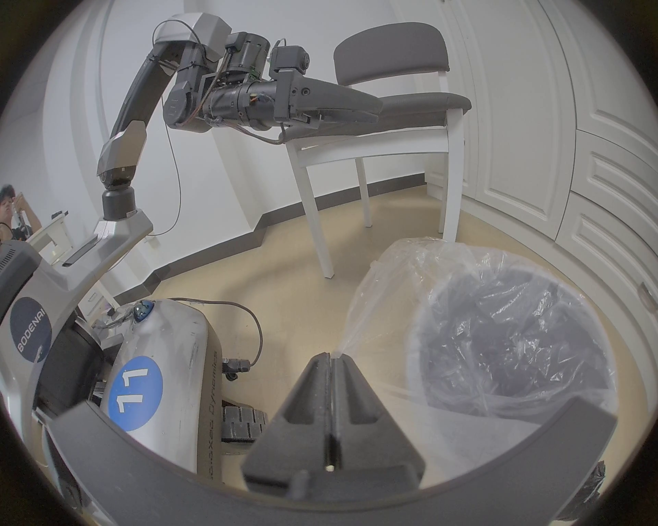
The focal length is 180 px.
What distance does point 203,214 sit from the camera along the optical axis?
0.78 m

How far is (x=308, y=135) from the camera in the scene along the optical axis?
33.0cm

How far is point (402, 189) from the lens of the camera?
1184mm

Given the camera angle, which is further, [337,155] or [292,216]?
[292,216]

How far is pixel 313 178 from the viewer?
107.1cm

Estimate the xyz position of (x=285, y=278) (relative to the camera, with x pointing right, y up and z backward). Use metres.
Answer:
(-0.161, -0.055, -0.645)

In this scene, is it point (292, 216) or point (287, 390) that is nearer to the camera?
point (287, 390)

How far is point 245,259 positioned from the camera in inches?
33.57

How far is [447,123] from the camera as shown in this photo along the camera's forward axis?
19.6cm

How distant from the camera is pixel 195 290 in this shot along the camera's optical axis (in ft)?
2.39

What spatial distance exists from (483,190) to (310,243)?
32.31 inches

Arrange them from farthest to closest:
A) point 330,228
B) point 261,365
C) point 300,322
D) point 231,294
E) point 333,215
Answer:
point 333,215 → point 330,228 → point 231,294 → point 300,322 → point 261,365

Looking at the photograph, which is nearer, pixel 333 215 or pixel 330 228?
pixel 330 228

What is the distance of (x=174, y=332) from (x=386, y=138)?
0.44 meters

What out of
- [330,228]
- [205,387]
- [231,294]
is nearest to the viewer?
[205,387]

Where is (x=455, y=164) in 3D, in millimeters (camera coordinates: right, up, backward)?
(207, 162, -227)

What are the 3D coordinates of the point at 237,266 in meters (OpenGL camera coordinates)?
(-0.450, -0.014, -0.814)

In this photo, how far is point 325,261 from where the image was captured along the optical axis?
1.808ft

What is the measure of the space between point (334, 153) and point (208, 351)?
0.41 metres

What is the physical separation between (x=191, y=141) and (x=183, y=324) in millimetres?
877

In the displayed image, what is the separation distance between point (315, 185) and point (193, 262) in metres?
0.91

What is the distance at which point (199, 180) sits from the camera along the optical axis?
0.69 meters

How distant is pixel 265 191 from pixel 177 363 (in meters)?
1.09
